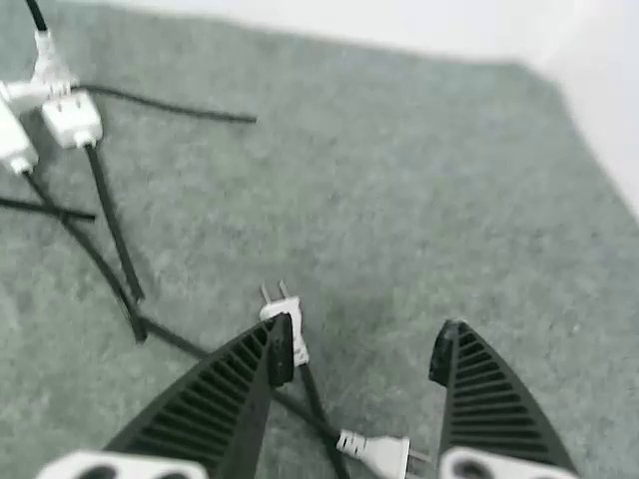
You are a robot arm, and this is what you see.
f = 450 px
### how far is the point at <79, 25> from the point at <369, 91> in real life
0.233 meters

### Find how much deeper the point at <447, 18> is than the point at <32, 116> in this image.
0.151 meters

### Roughly how much farther back than the point at <18, 98> is the point at <79, 25>?
0.078 meters

### Does the point at <194, 393> appear deeper in the image than the point at <369, 91>? Reply YES or NO.
NO

### I'm wondering how far the point at <447, 18> is from the point at <32, 116>.
0.370 meters

### The point at <200, 127>: more than 0.22 meters from the lens or not? Reply YES or NO.
YES

### I'd like to know the distance between the point at <200, 127> and the point at <194, 393>.
0.264 meters

